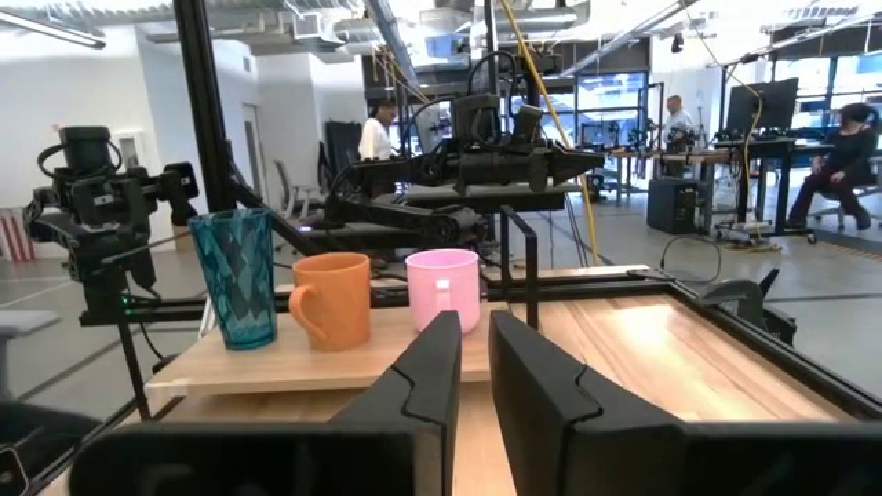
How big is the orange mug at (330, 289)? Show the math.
Physical size ≈ 11.5 cm
Edges: (330, 254), (330, 350)
Size in pixels = 350 − 254 = 96 px
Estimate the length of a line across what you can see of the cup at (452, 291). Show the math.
Physical size ≈ 8.1 cm
Edges: (408, 291), (478, 291)
Size in pixels = 478 − 408 = 70 px
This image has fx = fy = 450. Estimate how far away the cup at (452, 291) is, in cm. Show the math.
Distance = focal length × physical size / size in pixels = 450 × 8.1 / 70 = 52.1 cm
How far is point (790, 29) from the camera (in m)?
4.95
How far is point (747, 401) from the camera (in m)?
0.44
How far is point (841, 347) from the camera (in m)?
2.15
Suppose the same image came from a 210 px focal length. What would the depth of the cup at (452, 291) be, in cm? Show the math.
Distance = focal length × physical size / size in pixels = 210 × 8.1 / 70 = 24.3 cm
